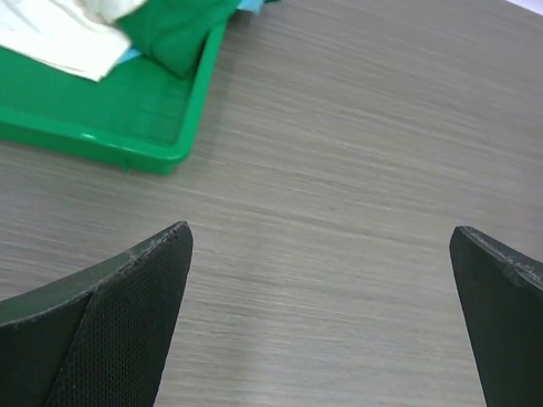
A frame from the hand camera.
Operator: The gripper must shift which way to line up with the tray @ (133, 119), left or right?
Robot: left
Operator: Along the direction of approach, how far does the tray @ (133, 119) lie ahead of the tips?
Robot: 22.5cm
